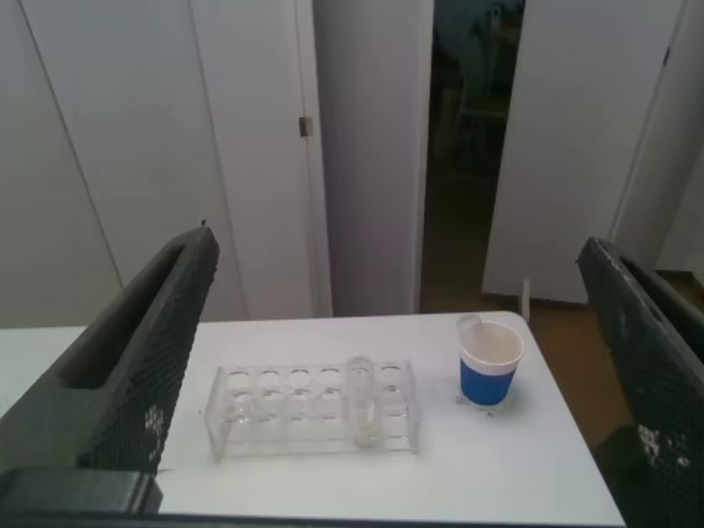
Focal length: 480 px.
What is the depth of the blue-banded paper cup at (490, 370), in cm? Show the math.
True size ≈ 10.3 cm
Endpoints: (490, 321), (490, 405)
Apparent size = 405 - 321 = 84 px
Depth = focal length × true size / apparent size = 480 × 10.3 / 84 = 58.9 cm
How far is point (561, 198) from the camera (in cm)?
159.2
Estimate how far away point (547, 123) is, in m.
1.455
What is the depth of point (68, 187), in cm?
135.9
